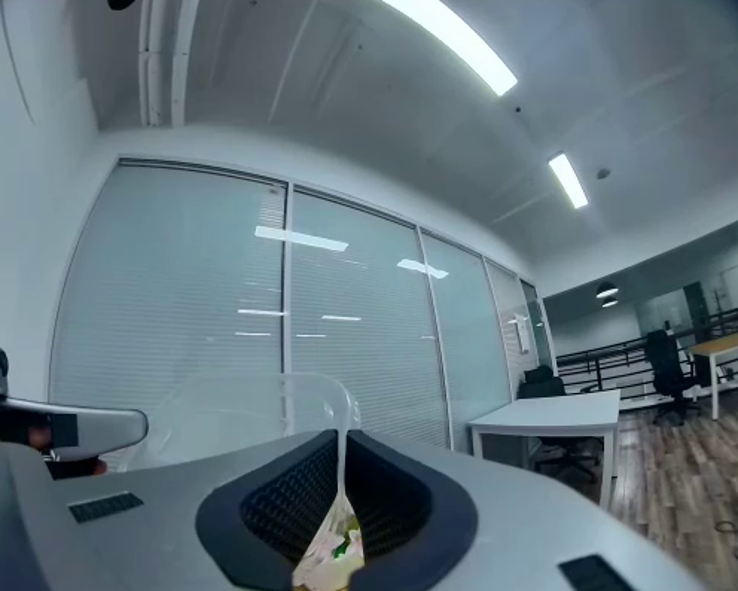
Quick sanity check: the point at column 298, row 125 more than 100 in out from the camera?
No.
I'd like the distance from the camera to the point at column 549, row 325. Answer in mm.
About 3497 mm.
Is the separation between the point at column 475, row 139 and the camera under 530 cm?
Yes.
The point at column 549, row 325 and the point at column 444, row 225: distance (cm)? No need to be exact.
It comes to 308 cm.
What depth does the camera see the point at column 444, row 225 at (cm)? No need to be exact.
It's 216 cm away.
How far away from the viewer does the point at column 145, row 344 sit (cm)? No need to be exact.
The camera is 64 cm from the point at column 145, row 344.
